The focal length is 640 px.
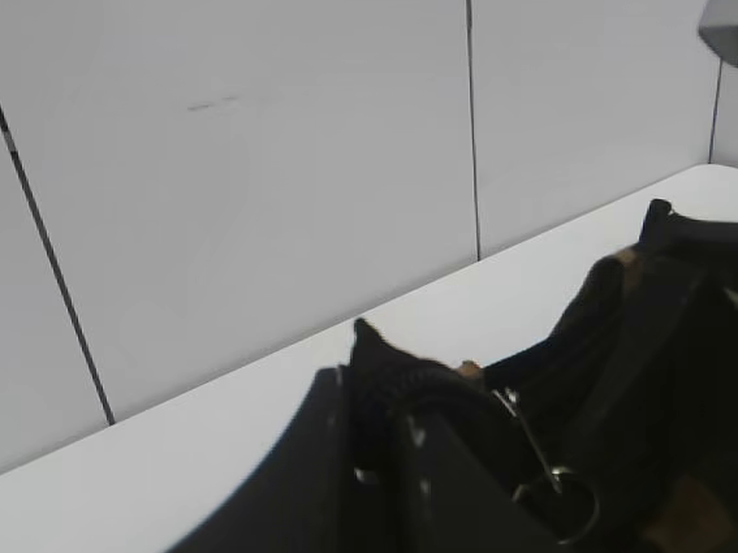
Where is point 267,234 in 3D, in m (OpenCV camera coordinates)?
(-0.091, -0.037, 0.570)

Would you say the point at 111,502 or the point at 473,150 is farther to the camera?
the point at 473,150

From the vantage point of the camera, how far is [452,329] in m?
0.59

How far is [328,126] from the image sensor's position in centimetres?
56.2

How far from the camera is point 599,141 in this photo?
0.75m

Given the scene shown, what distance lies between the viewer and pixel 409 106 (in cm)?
59.7

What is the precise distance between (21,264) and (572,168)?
572mm

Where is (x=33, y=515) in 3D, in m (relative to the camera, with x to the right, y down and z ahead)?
(-0.236, 0.168, 0.456)

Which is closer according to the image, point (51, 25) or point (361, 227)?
point (51, 25)

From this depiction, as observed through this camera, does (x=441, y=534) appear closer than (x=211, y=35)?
Yes

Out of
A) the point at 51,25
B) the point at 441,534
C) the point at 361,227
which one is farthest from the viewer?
the point at 361,227

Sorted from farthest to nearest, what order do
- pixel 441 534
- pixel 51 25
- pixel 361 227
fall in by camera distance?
1. pixel 361 227
2. pixel 51 25
3. pixel 441 534

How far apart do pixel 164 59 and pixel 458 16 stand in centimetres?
27.6

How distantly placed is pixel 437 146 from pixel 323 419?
0.56 m

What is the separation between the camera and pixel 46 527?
444mm

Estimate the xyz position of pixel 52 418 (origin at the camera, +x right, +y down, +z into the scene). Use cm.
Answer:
(-25.8, 11.5, 52.6)

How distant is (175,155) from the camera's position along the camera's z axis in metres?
0.50

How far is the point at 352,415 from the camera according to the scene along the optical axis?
99mm

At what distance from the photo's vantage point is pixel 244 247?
0.56 metres

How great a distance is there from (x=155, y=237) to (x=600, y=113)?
513mm

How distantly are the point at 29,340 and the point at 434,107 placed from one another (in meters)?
0.41

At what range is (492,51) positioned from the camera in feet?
2.05

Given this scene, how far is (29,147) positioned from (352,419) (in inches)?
17.22
